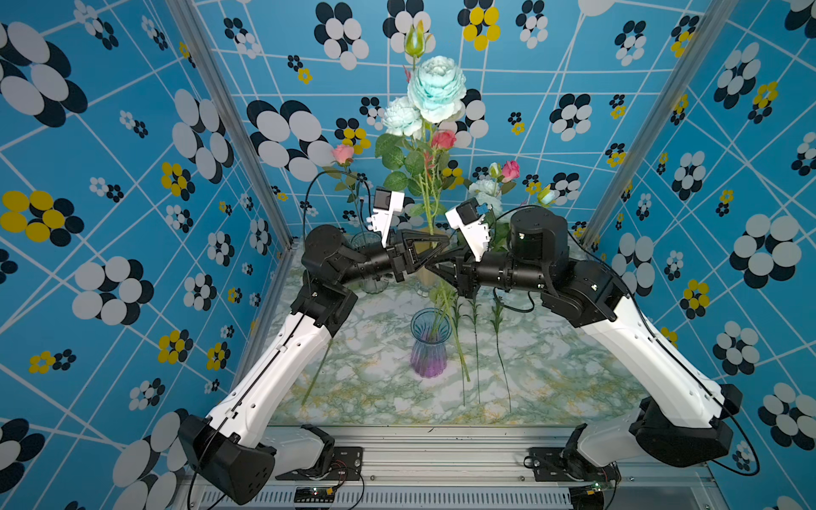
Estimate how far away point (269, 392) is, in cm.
42.0
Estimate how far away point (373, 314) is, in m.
1.020
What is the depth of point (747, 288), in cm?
65.7
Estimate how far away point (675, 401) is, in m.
0.399
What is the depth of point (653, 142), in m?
0.914
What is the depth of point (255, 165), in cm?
98.9
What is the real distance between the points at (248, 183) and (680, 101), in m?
1.265
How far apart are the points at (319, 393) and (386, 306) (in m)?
0.332
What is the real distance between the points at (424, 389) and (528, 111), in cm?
84.2
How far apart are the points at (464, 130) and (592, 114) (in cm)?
36.1
